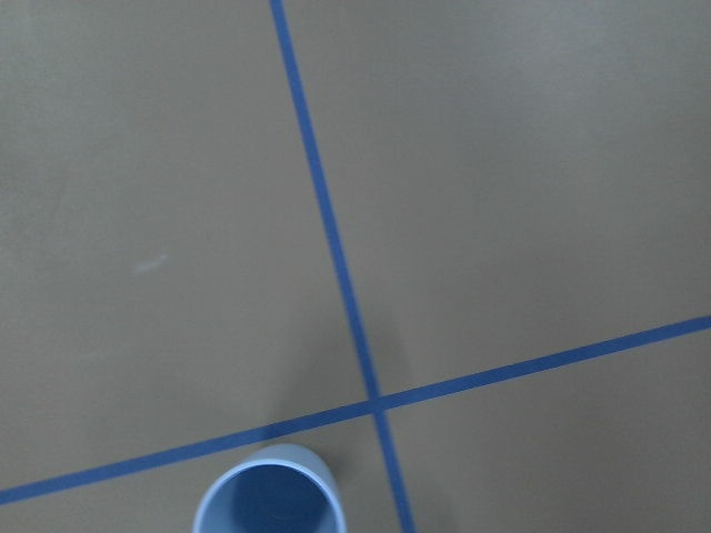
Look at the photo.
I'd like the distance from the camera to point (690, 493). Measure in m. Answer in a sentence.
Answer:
Point (690, 493) appears at a camera distance of 0.340 metres.
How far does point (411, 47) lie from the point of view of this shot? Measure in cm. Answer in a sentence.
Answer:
From the viewpoint of this photo, point (411, 47) is 38.4 centimetres away.
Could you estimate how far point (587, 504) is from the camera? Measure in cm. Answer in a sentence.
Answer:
The range from the camera to point (587, 504) is 33.9 centimetres.
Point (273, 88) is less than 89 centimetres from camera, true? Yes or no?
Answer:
Yes.
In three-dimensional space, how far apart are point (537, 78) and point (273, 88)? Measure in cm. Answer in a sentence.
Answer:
The distance of point (537, 78) from point (273, 88) is about 19.4 centimetres.
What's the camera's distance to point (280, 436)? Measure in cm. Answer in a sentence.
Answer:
Looking through the camera, point (280, 436) is about 34.5 centimetres away.
